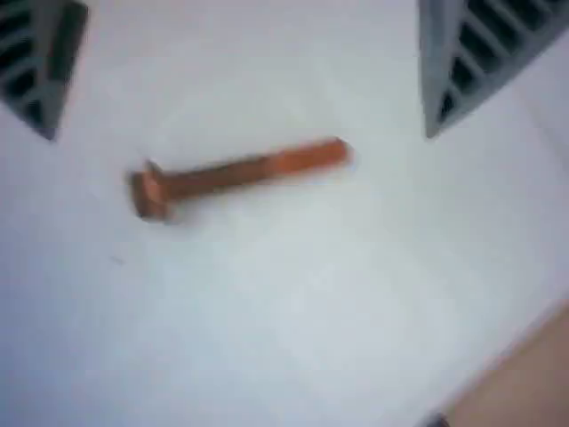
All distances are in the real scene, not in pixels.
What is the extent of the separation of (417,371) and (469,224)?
108 mm

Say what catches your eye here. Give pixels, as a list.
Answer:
- bolt [240, 172]

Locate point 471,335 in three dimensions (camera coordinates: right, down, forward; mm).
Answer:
(126, 82, 271)

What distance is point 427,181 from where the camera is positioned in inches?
11.02

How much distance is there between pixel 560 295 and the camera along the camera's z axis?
256 mm

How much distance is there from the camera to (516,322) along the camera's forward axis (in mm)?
263

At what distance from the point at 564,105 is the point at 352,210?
0.149 meters

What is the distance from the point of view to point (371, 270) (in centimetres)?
29.0

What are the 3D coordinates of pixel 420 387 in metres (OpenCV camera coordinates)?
(0.094, 0.121, 0.280)

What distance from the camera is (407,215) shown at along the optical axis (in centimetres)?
28.3

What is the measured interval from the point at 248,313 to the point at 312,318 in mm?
51

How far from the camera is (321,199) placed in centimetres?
30.0

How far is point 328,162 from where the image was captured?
0.293m

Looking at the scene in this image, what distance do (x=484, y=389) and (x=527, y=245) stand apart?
9.9 centimetres

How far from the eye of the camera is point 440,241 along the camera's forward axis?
278 mm
